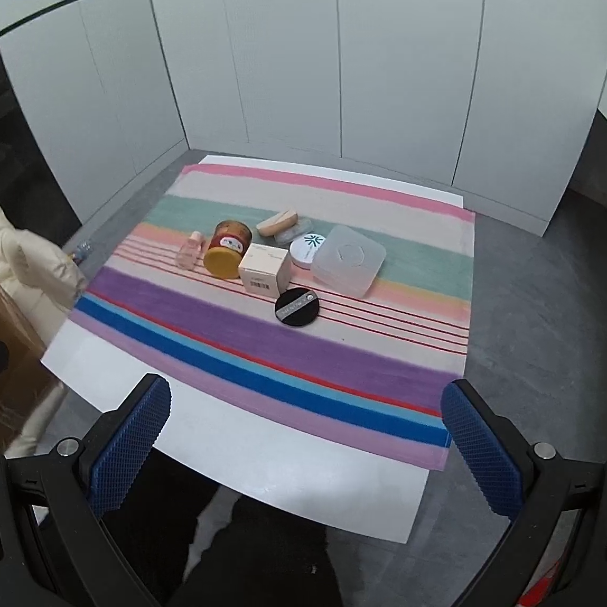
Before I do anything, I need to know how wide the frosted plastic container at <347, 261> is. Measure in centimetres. around 7.9 cm
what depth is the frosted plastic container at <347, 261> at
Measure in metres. around 0.405 m
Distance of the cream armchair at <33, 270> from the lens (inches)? around 18.2 in
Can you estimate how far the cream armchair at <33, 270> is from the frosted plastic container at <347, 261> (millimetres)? around 573 mm
